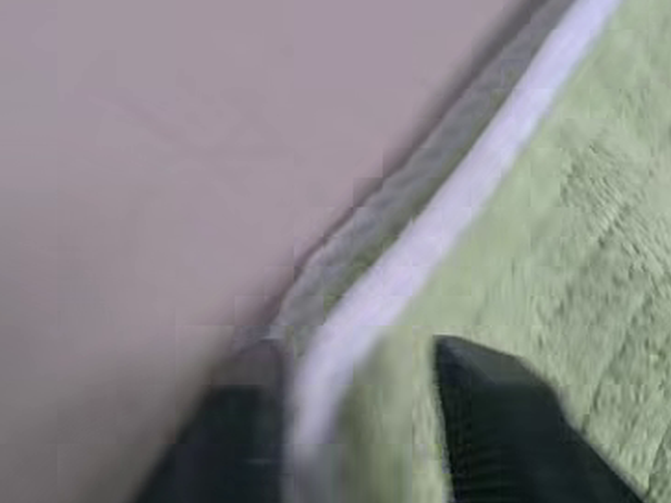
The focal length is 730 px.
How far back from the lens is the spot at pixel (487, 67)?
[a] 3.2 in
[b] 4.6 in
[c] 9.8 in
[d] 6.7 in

[d]

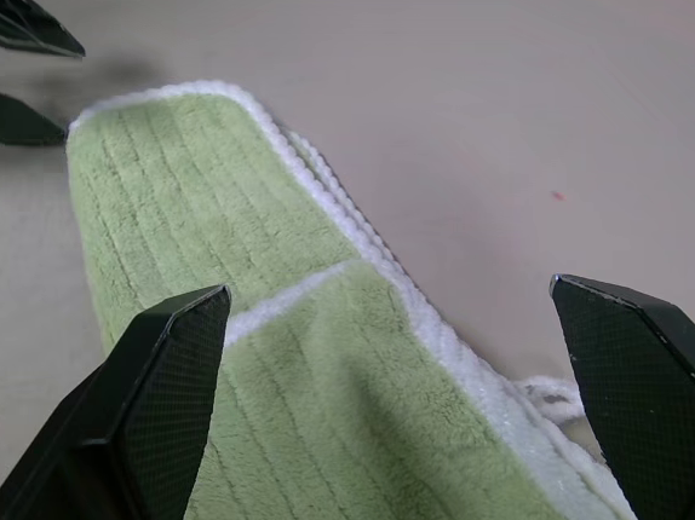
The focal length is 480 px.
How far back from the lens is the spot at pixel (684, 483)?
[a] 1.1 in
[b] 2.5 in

[b]

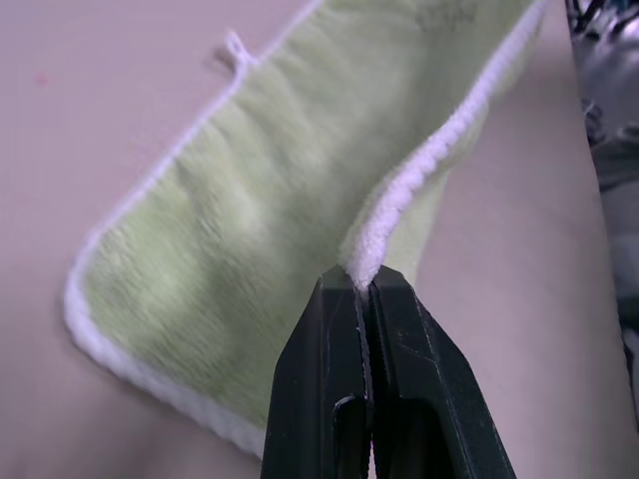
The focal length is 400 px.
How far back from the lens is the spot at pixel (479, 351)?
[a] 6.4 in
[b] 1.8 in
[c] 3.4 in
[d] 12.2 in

[a]

